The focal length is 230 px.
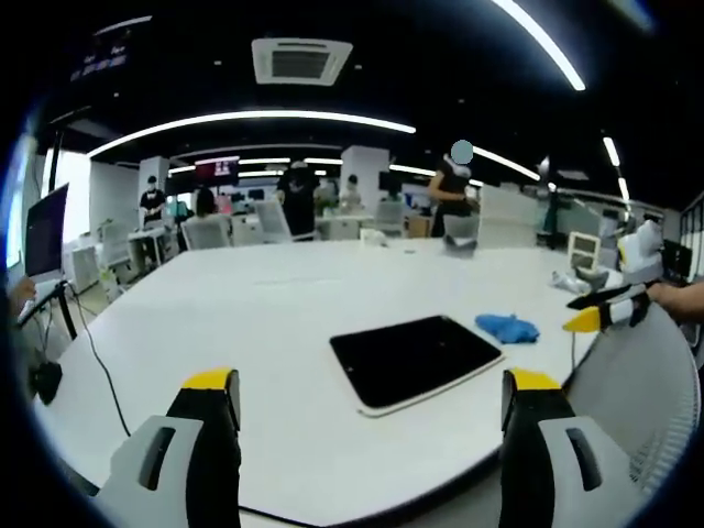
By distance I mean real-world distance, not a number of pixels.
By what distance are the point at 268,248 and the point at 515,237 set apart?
4.756 ft

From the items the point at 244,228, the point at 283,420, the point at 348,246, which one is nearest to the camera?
the point at 283,420

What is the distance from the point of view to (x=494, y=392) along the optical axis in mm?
222

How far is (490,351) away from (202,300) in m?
0.571

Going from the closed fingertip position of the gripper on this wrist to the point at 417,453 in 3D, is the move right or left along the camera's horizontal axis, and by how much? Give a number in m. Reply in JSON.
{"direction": "right", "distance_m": 0.049}

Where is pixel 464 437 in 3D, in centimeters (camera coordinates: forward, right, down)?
(16.7, 9.6, 16.2)

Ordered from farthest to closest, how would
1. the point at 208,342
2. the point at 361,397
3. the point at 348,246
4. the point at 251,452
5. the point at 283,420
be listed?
the point at 348,246 → the point at 208,342 → the point at 361,397 → the point at 283,420 → the point at 251,452

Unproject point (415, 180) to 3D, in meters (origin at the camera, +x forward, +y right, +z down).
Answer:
(5.163, 1.174, -2.080)

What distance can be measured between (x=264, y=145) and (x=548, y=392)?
214.80 inches

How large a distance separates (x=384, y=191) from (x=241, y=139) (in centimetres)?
334.4

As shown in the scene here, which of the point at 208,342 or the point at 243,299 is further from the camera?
the point at 243,299

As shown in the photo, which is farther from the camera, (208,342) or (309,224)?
(309,224)

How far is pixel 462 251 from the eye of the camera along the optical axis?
3.506ft

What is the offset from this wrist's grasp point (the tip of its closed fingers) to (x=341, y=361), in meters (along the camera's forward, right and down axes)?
(0.162, -0.029, 0.069)

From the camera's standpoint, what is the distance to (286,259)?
32.69 inches

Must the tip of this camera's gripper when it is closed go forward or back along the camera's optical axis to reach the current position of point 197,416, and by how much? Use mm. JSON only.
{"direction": "back", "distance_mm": 69}

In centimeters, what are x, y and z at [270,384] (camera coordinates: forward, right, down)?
(23.4, -11.2, 13.6)

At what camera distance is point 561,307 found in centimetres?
43.8

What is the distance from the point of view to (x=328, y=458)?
150mm

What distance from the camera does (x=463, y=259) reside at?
0.927 m

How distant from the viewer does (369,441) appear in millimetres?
171

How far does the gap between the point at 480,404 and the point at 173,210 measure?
423.9 cm

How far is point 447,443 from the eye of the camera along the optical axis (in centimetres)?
16.2

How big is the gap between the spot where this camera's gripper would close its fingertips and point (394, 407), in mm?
130

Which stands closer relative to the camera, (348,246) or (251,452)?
(251,452)

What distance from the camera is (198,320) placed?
349 millimetres

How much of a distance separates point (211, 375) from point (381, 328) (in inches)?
12.10
